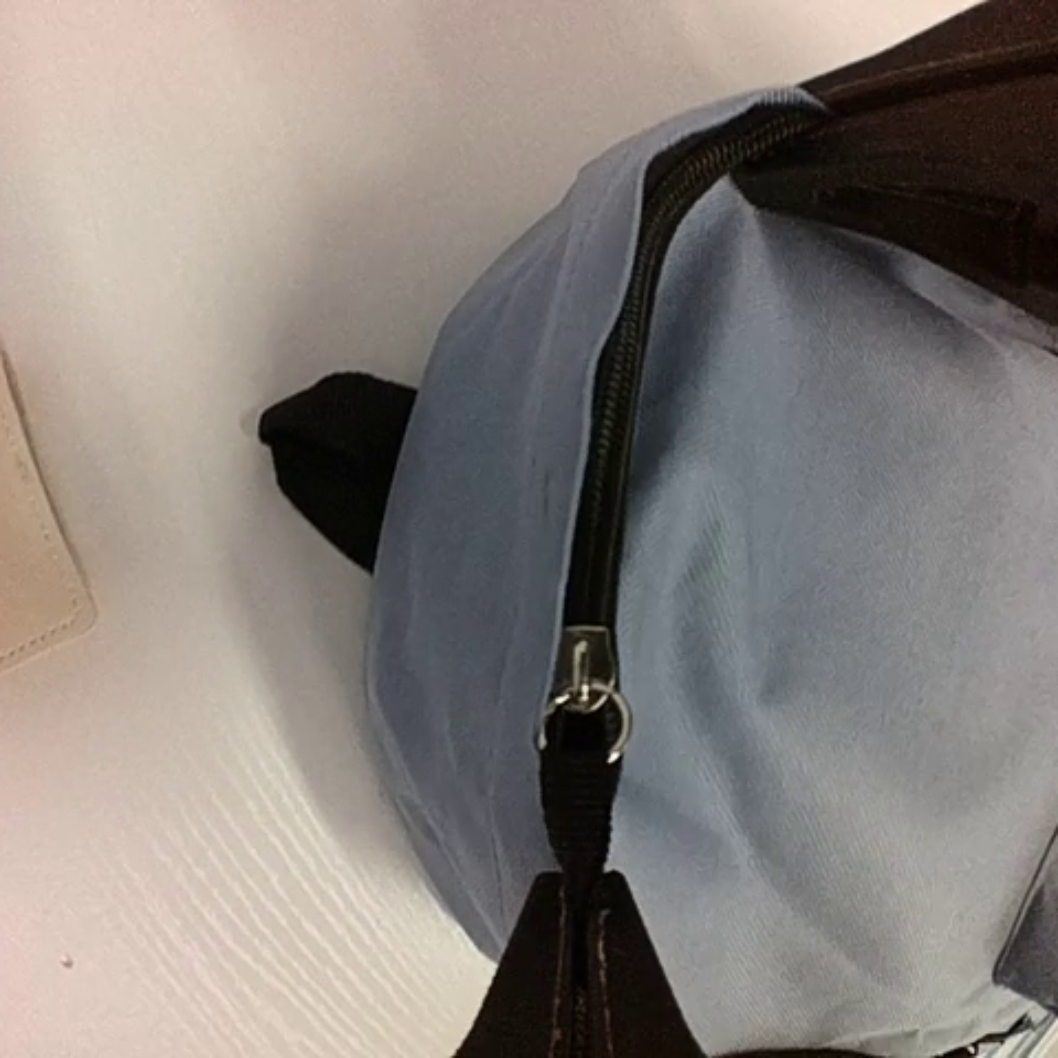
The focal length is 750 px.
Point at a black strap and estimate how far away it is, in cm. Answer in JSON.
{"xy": [333, 435], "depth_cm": 17.6}
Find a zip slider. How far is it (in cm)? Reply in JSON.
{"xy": [585, 682], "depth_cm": 9.1}
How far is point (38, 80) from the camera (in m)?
0.152
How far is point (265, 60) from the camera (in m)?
0.184
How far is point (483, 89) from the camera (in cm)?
21.6
